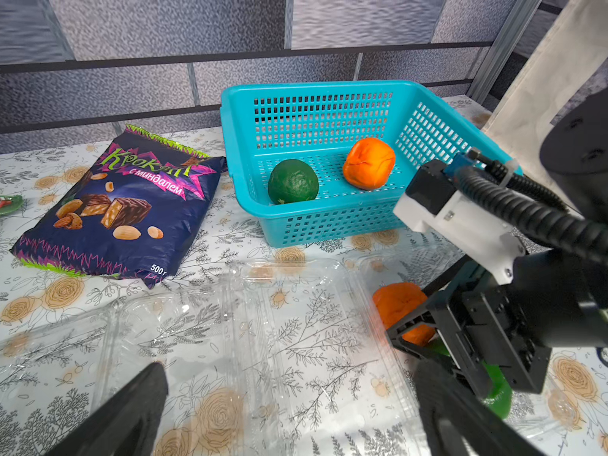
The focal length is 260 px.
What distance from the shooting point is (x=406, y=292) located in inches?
10.91

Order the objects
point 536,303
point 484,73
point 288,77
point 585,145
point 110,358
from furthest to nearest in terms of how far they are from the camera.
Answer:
1. point 484,73
2. point 288,77
3. point 110,358
4. point 536,303
5. point 585,145

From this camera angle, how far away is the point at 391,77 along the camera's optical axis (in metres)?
0.626

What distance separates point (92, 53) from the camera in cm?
37.3

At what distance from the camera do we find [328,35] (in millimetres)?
506

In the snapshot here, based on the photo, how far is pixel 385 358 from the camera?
27.4 cm

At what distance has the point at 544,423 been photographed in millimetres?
257

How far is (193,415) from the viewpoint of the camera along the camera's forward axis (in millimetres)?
221

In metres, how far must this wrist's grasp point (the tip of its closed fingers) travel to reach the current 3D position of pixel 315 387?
0.180

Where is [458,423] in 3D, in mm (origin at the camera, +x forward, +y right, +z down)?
(69, 39, 47)

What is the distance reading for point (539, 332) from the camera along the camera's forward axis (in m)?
0.161

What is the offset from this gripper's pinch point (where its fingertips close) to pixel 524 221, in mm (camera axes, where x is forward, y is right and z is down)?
(28, 106, -53)

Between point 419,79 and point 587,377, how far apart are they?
62.4cm

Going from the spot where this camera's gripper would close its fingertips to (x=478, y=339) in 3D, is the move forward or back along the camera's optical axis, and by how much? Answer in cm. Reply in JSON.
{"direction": "forward", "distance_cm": 7.5}

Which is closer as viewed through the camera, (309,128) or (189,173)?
(189,173)

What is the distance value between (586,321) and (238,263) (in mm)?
290

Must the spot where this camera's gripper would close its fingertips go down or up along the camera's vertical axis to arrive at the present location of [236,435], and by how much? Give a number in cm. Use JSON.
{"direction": "down", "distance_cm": 11.7}

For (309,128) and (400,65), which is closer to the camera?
(309,128)

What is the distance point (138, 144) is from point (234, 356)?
0.984ft

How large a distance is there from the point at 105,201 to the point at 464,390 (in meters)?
0.346

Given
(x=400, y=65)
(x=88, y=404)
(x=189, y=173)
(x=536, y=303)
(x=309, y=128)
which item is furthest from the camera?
(x=400, y=65)

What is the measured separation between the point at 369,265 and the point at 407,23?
1.703ft

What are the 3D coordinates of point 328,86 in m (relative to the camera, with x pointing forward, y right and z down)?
(0.418, 0.039, -0.214)

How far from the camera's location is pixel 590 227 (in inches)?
4.25

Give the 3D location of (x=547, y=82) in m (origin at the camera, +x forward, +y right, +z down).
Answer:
(0.473, 0.422, -0.238)

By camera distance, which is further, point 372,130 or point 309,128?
point 372,130

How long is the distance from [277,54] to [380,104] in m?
0.215
